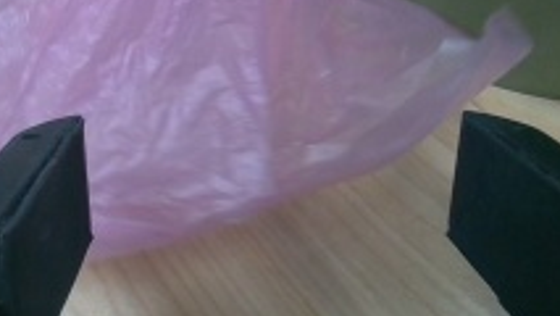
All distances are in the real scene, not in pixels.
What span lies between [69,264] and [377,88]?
0.298ft

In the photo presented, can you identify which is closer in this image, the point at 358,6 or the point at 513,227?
the point at 513,227

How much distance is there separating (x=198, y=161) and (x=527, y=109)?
0.09 meters

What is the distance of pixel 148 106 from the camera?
14.3 cm

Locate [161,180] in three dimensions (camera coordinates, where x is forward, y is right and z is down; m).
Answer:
(0.131, -0.028, 0.005)

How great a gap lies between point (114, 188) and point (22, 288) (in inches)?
2.53

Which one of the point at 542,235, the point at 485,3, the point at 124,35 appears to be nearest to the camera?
the point at 542,235

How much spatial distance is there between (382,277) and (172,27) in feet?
0.28

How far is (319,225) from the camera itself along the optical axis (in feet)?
0.46

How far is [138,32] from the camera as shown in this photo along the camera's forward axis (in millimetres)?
158

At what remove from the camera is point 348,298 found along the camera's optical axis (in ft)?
0.43

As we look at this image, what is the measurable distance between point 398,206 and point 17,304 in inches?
3.82

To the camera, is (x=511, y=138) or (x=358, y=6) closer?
(x=511, y=138)

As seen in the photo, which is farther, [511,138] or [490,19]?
[490,19]

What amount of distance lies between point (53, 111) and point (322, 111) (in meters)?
0.07

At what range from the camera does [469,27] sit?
0.14 m

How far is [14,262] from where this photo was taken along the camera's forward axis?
65 mm

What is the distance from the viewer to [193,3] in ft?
0.53

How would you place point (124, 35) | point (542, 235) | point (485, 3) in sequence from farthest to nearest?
point (124, 35)
point (485, 3)
point (542, 235)

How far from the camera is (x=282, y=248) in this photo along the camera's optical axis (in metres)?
0.14

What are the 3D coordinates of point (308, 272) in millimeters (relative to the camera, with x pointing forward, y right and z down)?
(134, 6, 26)

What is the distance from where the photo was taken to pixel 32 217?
6.9 centimetres

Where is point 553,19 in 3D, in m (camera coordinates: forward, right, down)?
(0.133, 0.062, -0.031)
